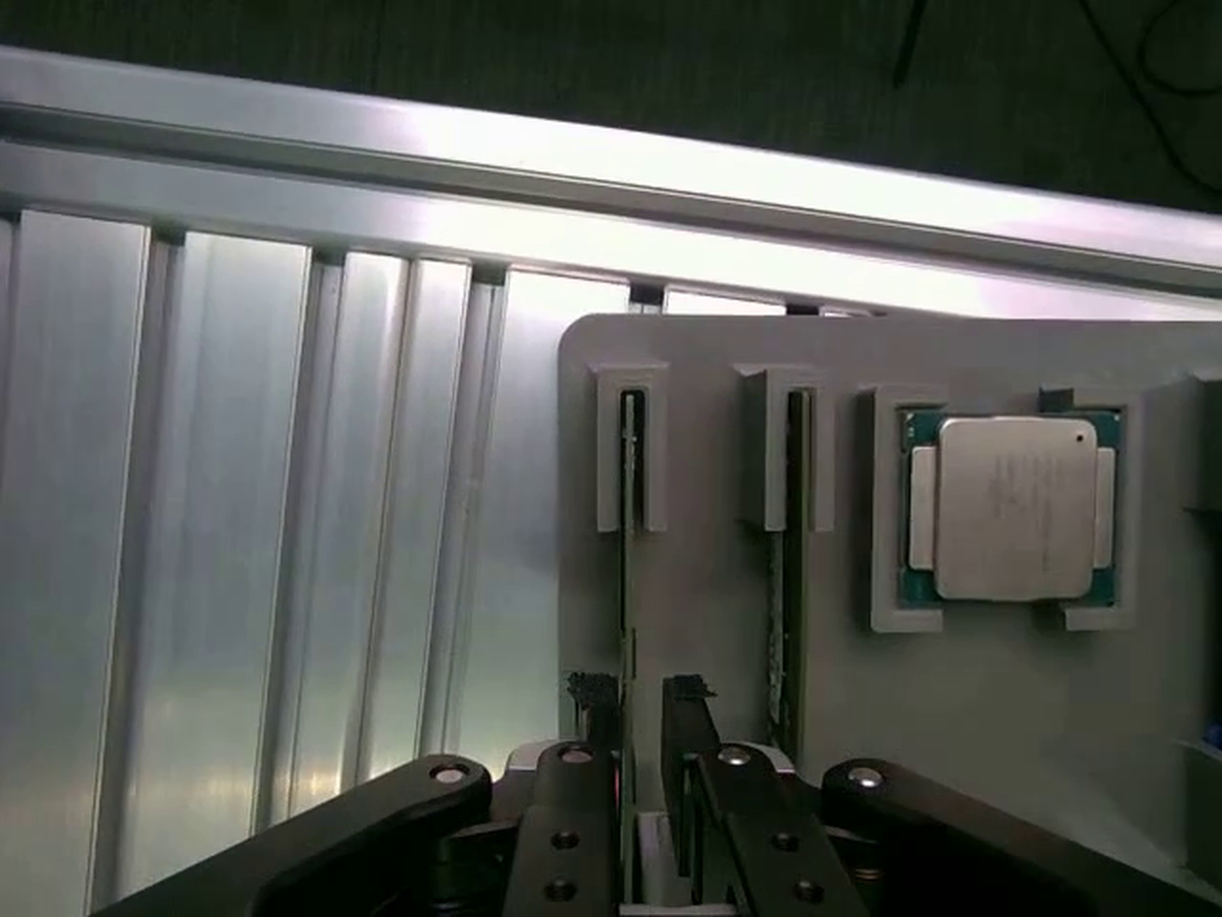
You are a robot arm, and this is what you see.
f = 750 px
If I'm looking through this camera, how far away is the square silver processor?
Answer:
17.3 cm
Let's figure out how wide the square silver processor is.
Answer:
3.8 cm
